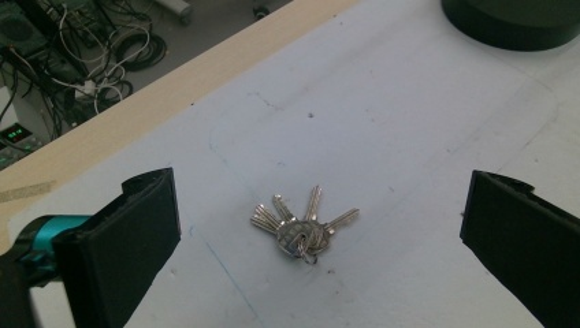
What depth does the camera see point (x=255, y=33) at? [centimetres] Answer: 37.6 centimetres.
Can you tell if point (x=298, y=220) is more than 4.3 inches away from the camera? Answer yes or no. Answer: Yes.
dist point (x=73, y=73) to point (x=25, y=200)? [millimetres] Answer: 1170 millimetres.
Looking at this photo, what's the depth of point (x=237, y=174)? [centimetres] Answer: 26.3 centimetres.
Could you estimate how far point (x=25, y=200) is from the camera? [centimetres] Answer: 28.9 centimetres.
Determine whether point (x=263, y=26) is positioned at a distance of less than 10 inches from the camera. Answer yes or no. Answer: No.
